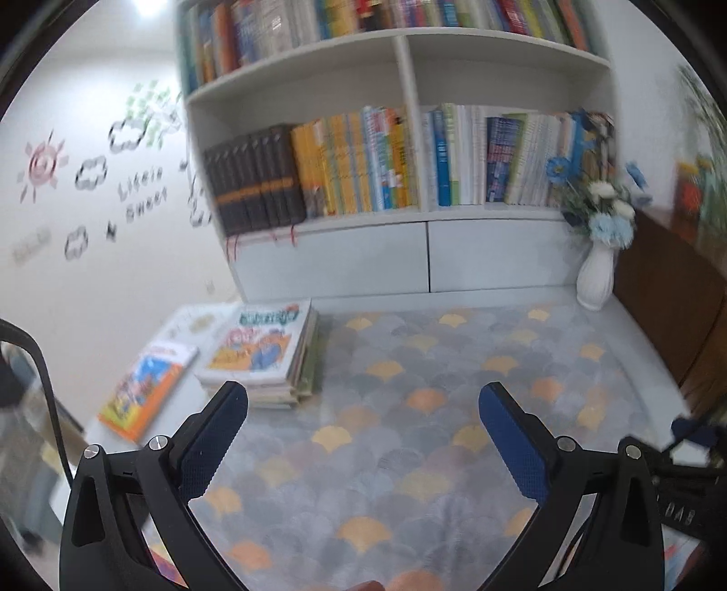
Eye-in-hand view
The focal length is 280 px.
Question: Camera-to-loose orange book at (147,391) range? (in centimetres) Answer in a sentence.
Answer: The camera is separated from the loose orange book at (147,391) by 44.0 centimeters.

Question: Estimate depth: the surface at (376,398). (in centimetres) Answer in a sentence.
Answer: The depth at the surface at (376,398) is 39.4 centimeters.

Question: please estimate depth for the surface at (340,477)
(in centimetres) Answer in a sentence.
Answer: In camera coordinates, the surface at (340,477) has a depth of 29.4 centimeters.

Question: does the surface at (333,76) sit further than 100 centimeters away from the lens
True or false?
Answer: False

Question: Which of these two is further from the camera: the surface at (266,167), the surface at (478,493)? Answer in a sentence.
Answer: From the camera's viewpoint, the farther of the surface at (266,167) and the surface at (478,493) is the surface at (266,167).

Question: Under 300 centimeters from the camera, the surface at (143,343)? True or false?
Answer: True

